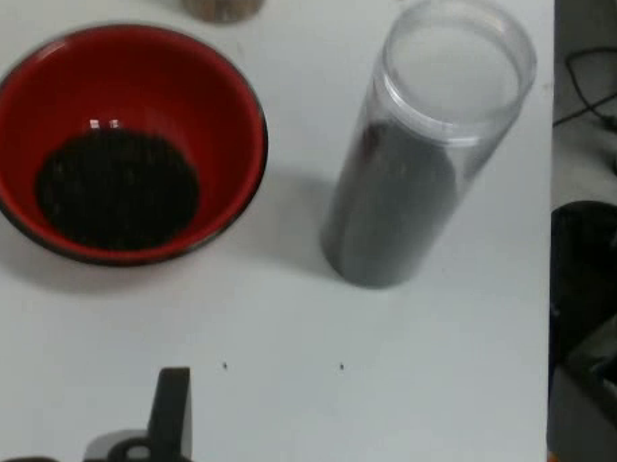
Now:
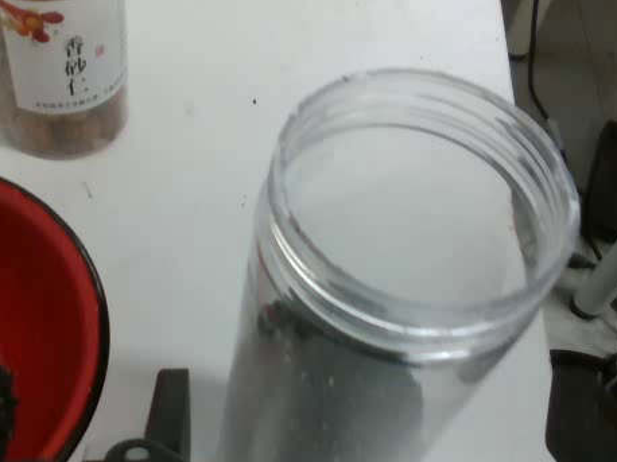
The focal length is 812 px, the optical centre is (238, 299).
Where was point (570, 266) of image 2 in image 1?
[616, 130]
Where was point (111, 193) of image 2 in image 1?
[256, 53]
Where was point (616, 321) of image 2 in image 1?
out of view
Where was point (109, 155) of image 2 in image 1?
[254, 24]
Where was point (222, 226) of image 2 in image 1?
[332, 80]
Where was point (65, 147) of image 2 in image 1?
[224, 17]
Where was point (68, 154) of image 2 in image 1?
[226, 22]
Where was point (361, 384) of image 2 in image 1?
[421, 160]
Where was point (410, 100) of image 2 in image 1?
[459, 12]
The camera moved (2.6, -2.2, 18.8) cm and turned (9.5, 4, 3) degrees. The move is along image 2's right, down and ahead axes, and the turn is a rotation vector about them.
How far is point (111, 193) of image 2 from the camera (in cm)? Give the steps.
Same point in image 1: (256, 53)
Lens distortion: small
Without the rotation = (256, 53) rotated by (-9.5, -4, -3) degrees = (191, 195)
Parallax in x = 191 - 111 = 80 px
Pixels from centre = 191 - 238 = -47 px
Depth = (focal length * move right - pixels from centre * move ahead) / parallax = (812 * 2.6 - (-47) * 18.8) / 80 = (2111.2 - (-883.6)) / 80 = 2994.8 / 80 = 37.4 cm
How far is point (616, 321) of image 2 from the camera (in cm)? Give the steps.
Same point in image 1: out of view, so can't triangulate
Depth ~ 102.0 cm
